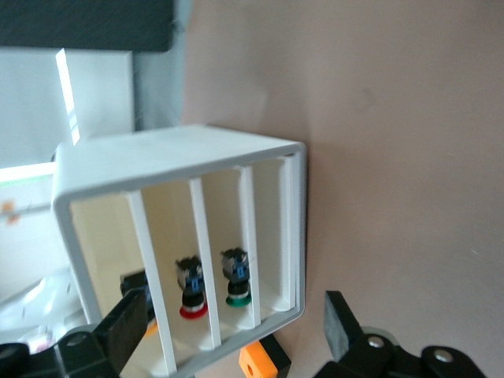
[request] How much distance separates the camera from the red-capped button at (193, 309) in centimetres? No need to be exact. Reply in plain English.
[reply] The camera's distance to the red-capped button at (193, 309) comes out to 40cm.
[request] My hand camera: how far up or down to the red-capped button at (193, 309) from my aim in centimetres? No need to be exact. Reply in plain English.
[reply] In the wrist view, the vertical jog that puts the tool tip in line with the red-capped button at (193, 309) is 11cm down.
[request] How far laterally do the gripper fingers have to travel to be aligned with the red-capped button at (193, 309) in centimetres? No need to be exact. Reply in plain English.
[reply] To be in line with the red-capped button at (193, 309), the fingertips should slide 7cm to the left.
